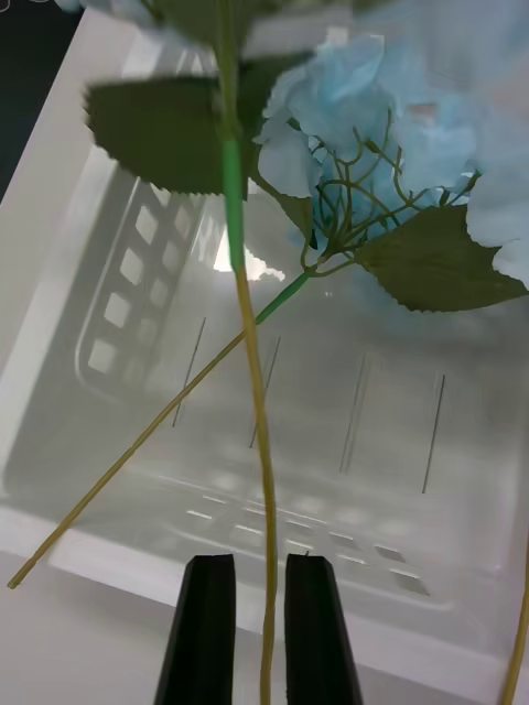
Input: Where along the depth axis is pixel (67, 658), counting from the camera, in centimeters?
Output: 26 centimeters
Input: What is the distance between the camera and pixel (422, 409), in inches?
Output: 11 inches
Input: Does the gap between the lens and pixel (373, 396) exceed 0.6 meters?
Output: no
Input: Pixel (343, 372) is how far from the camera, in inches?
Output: 11 inches
